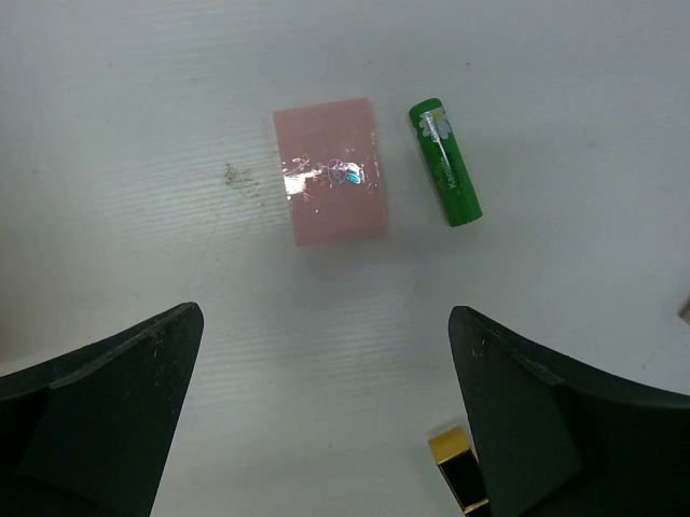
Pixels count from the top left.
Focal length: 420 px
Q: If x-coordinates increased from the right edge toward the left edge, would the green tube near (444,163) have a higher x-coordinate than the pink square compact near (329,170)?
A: No
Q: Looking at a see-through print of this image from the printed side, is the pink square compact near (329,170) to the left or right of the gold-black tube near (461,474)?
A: Left
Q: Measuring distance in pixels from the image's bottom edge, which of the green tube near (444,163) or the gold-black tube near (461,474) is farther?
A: The green tube
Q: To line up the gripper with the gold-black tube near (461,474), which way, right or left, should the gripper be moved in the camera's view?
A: Right
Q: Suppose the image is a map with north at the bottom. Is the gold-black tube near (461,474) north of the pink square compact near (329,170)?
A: Yes
